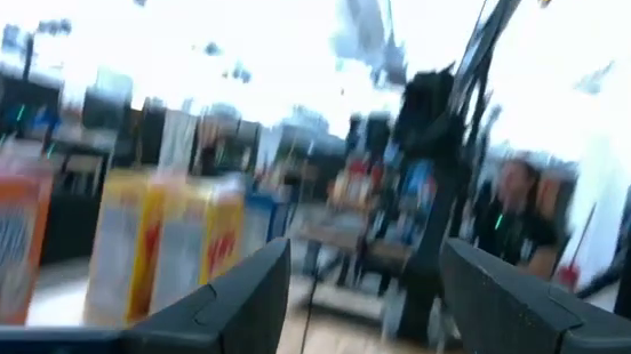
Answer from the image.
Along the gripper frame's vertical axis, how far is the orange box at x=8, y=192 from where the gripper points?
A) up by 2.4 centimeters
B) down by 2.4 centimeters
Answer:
B
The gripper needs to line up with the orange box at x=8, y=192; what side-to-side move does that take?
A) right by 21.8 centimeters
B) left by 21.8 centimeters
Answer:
B
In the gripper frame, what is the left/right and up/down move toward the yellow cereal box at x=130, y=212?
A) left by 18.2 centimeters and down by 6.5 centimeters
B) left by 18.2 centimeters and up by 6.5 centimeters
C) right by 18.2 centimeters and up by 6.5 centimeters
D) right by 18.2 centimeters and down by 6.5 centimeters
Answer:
A
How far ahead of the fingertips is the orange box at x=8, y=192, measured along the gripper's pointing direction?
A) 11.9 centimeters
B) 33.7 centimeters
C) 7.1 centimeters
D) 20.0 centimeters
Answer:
A
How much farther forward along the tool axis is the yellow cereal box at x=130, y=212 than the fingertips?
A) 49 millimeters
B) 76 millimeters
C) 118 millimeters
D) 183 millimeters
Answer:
D
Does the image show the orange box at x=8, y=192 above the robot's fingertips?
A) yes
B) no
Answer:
A
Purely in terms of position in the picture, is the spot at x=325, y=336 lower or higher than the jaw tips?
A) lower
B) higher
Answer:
A
